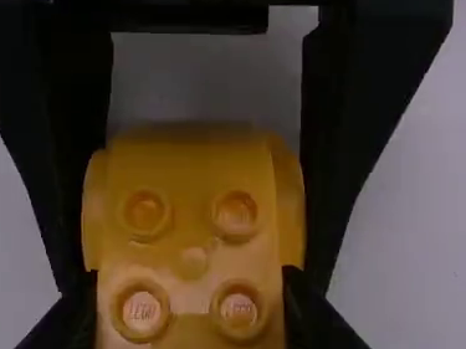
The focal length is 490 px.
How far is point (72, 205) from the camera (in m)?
0.112
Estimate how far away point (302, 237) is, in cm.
9.5
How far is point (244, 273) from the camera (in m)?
0.084
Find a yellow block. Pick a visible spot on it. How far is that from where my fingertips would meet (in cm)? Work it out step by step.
Where the fingertips would meet: pixel (195, 297), depth ≈ 9.5 cm
Yellow block: pixel (194, 206), depth ≈ 8.9 cm
Forward = object depth − fingertip depth = 8.9 − 9.5 = -0.6 cm
Right of the fingertips ≈ 0.0 cm
Down from the fingertips ≈ -1.9 cm
Straight-line distance = √(forward² + right² + down²) = √((-0.6)² + 0.0² + (-1.9)²) = 2.0 cm
